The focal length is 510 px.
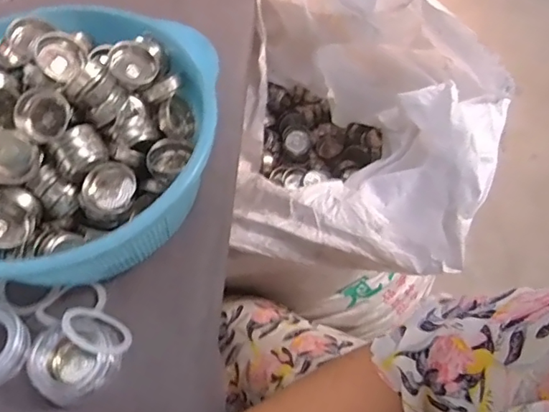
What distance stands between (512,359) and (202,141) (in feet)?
0.962

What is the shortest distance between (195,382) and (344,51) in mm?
473

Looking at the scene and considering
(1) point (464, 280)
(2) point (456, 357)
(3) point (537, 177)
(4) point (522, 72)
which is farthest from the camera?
(4) point (522, 72)

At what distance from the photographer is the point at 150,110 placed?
0.496 meters

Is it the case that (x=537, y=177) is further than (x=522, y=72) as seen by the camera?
No

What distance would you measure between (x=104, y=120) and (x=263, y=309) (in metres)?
0.318

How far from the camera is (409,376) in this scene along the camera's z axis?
0.335 m

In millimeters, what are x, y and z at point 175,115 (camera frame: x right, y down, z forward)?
(-97, -89, 510)

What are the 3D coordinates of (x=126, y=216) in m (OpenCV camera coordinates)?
(-0.134, 0.010, 0.473)

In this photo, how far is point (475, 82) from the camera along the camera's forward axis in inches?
26.55

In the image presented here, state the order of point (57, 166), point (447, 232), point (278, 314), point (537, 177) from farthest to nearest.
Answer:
point (537, 177), point (278, 314), point (447, 232), point (57, 166)

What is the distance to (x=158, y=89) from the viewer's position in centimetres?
49.5

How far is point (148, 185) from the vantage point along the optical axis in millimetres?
481

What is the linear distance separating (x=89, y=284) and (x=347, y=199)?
0.967 feet

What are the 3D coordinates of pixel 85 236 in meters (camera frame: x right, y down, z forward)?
(-0.168, 0.027, 0.466)

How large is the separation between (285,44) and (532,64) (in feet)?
3.813

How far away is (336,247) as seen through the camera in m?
0.583

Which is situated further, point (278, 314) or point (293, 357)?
point (278, 314)

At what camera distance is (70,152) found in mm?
456

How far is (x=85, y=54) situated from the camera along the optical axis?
0.491m

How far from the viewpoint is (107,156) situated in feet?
1.512

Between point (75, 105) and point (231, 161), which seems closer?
point (75, 105)

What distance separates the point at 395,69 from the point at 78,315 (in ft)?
1.610
